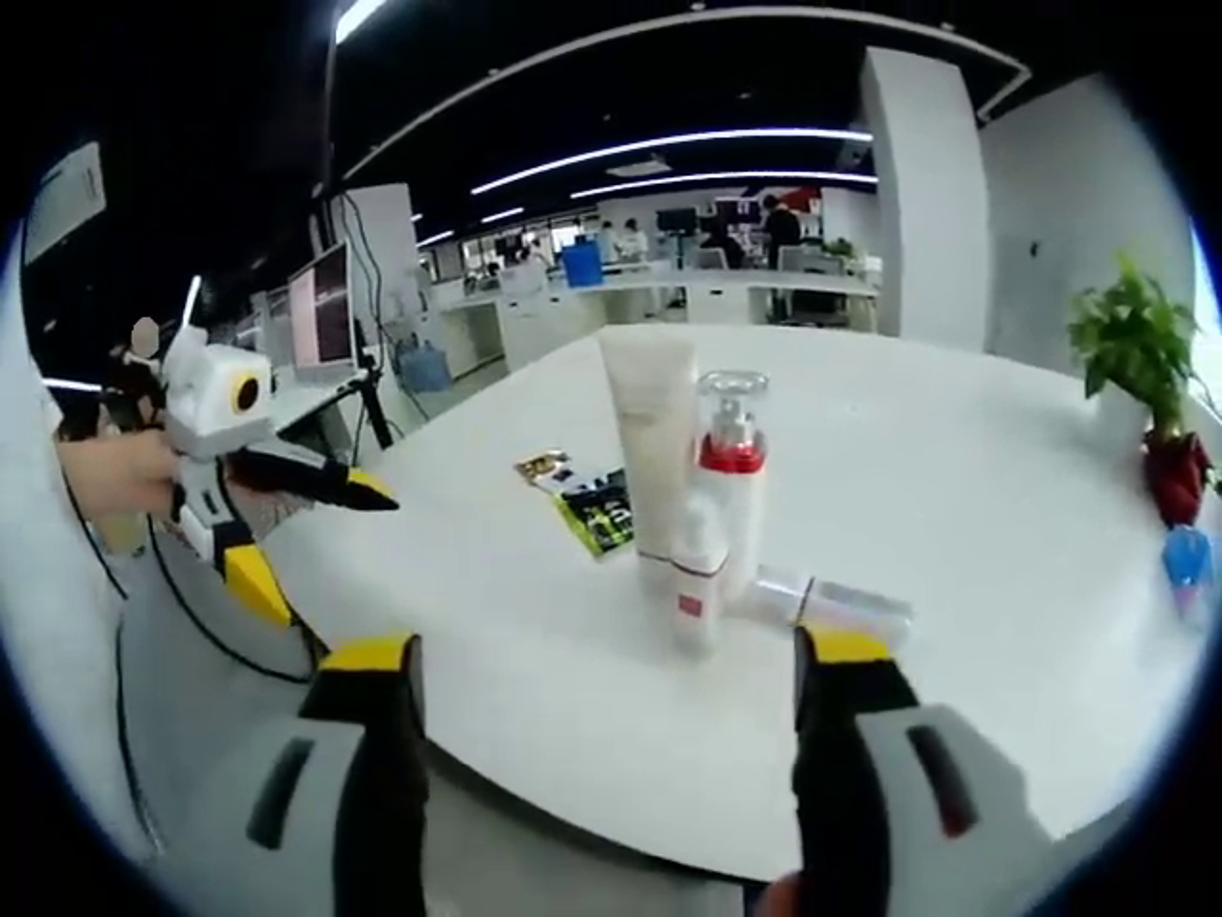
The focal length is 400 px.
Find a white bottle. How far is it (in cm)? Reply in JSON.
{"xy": [697, 549], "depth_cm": 20.0}
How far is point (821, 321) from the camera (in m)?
2.530
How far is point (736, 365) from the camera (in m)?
0.753
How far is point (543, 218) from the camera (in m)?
4.975
